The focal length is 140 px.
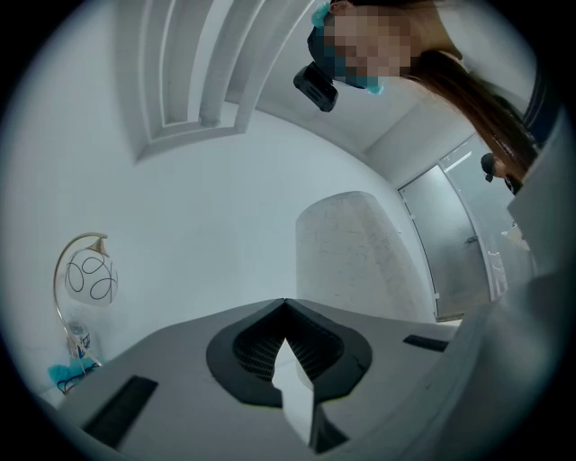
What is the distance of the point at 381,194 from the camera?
5.438 ft

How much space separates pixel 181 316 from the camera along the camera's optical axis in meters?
0.317

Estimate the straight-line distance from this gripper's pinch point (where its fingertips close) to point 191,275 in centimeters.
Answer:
44.6

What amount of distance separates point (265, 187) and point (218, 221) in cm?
31.5

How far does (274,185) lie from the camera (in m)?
0.742

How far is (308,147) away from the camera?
1.185 m

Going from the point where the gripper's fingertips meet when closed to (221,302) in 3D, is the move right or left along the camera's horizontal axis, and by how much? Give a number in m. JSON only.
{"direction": "left", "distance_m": 0.231}

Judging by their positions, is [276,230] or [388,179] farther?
[388,179]

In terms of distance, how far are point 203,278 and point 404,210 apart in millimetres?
3082

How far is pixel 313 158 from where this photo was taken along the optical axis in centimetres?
112.1

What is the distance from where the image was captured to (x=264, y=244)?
22.18 inches

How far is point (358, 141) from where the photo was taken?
8.782ft

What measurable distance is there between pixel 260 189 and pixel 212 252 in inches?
15.50

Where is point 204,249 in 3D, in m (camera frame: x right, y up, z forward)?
(-0.303, -0.072, 0.443)

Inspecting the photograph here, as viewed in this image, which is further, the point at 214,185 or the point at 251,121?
the point at 251,121

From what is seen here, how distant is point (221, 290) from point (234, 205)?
1.162 feet

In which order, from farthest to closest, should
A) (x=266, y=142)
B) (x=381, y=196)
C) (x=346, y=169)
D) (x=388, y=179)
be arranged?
(x=388, y=179), (x=381, y=196), (x=346, y=169), (x=266, y=142)

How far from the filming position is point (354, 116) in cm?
210.7

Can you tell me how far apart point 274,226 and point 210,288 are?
36.8 centimetres

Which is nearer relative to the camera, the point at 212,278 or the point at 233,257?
the point at 212,278

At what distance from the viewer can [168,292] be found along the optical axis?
32.9 cm

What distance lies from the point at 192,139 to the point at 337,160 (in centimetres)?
136.6

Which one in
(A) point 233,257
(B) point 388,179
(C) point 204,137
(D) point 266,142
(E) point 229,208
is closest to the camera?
(A) point 233,257

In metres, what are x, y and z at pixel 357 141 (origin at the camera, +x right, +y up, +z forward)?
(1.649, 2.102, 2.684)

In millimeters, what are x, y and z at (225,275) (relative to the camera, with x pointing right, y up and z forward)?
(-223, -160, 441)

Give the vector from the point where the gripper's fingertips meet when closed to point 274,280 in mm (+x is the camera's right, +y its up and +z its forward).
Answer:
(-65, -147, 405)

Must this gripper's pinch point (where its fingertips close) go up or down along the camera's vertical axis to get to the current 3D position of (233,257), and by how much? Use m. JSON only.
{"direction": "down", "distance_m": 0.049}
